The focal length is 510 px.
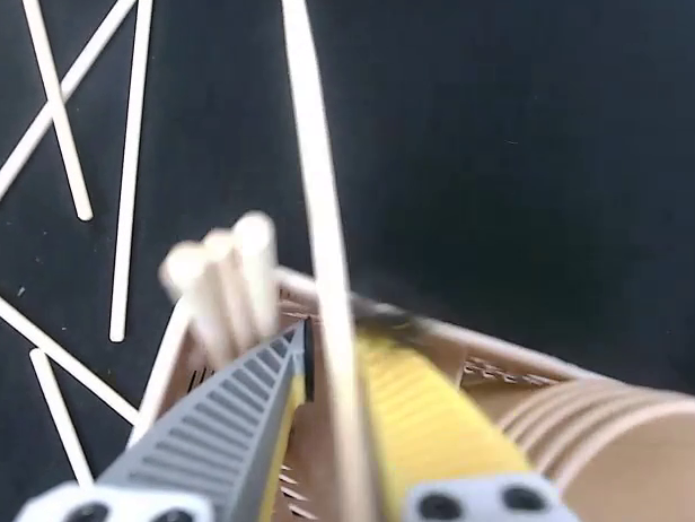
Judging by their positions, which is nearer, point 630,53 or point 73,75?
point 73,75

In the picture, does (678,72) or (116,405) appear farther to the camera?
(678,72)

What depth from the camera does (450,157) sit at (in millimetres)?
291

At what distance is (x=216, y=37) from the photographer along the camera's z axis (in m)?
0.247

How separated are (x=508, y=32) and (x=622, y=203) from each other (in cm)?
13.1

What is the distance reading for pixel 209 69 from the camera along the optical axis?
247 mm

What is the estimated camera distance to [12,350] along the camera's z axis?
0.737ft

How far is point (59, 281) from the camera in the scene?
229mm

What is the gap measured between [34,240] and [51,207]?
0.64 inches

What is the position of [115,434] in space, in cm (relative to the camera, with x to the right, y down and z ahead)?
(-10.7, 8.0, 23.8)

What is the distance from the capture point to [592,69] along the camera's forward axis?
0.324 m

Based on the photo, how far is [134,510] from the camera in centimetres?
7.1

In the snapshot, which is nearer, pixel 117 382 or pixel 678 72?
pixel 117 382

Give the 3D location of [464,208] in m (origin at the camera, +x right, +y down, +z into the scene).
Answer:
(0.067, -0.030, 0.293)

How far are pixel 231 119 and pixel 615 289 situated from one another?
0.256m

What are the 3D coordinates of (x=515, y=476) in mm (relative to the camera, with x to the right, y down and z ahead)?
(26, 33, 81)

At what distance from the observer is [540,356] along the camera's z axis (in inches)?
12.26

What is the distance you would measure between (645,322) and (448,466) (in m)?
0.308

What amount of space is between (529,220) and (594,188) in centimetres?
5.4

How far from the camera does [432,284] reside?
0.944 ft

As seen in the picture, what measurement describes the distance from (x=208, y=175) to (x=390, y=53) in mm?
119
